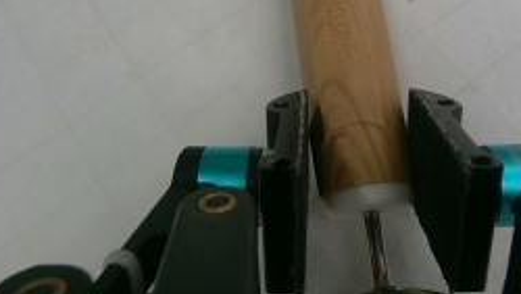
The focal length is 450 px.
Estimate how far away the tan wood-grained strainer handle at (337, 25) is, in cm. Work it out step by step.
True span ≈ 1.9 cm
Edge pixels: (297, 32), (383, 18)
Span in pixels = √((383 − 297)² + (32 − 18)²) = 87 px
Distance from the camera = focal length × true span / span in pixels = 450 × 1.9 / 87 = 9.8 cm
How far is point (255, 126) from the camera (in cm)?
12.1
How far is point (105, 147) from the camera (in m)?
0.122
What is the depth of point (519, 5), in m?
0.127
